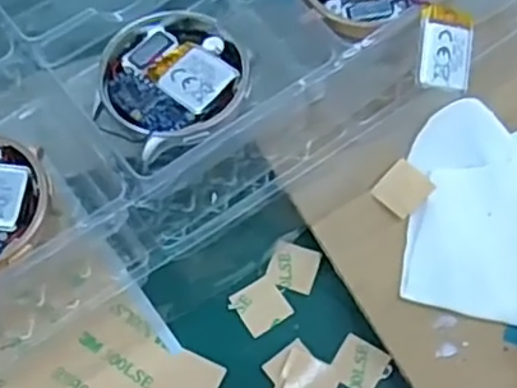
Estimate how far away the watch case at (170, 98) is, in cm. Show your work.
Edges: (106, 130), (215, 21)
Real size ≈ 4.7 cm
Size in the image = √((215 - 106)² + (130 - 21)²) = 154 px
Focal length ≈ 750 px
Depth = focal length · real size / size in the image = 750 · 4.7 / 154 = 22.9 cm
